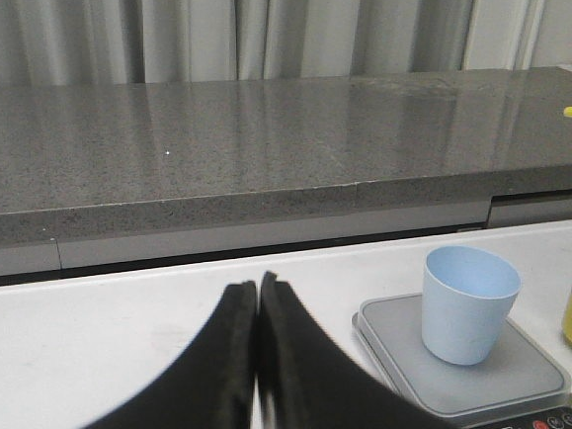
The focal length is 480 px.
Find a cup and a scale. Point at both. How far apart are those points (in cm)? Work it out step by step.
Cup: pixel (478, 287), depth ≈ 42.4 cm
Scale: pixel (507, 398), depth ≈ 38.9 cm
Offset across the image ≈ 8.3 cm
Depth offset = 42.4 - 38.9 = 3.5 cm
Total distance = sqrt(offset across the image^2 + depth offset^2) = sqrt(8.3^2 + 3.5^2) = 9.0 cm
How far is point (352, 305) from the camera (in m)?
0.550
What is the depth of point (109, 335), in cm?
50.8
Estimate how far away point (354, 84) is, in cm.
112.9
